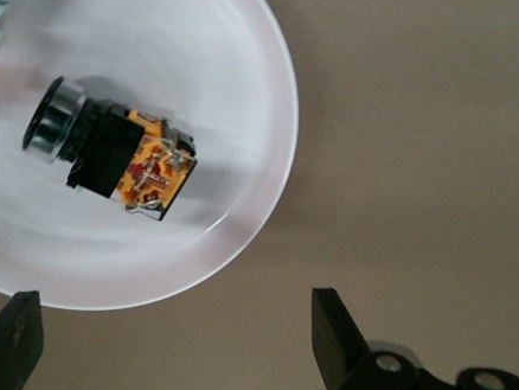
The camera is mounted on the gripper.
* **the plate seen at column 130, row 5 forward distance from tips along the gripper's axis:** 1.6 inches
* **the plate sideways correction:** Left by 0.8 inches
